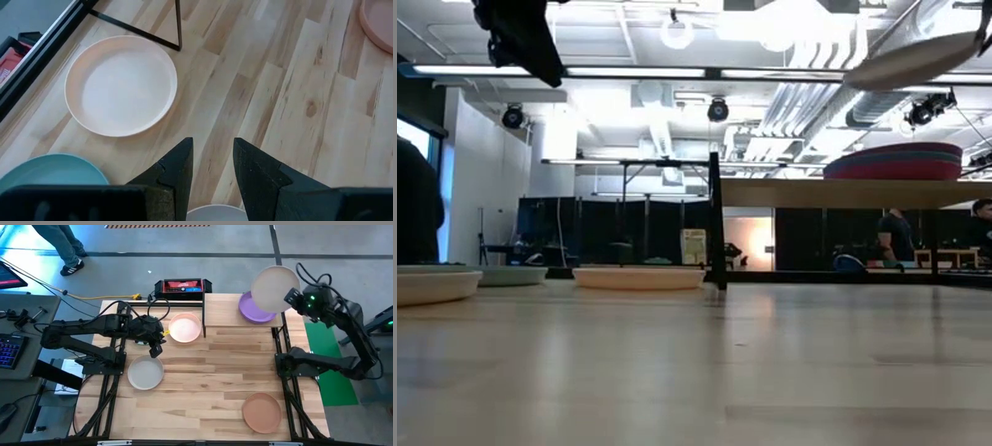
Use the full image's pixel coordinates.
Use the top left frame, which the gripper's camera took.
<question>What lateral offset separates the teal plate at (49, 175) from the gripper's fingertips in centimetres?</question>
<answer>23.8 left</answer>
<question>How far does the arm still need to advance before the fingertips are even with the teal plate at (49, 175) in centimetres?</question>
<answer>15.4</answer>
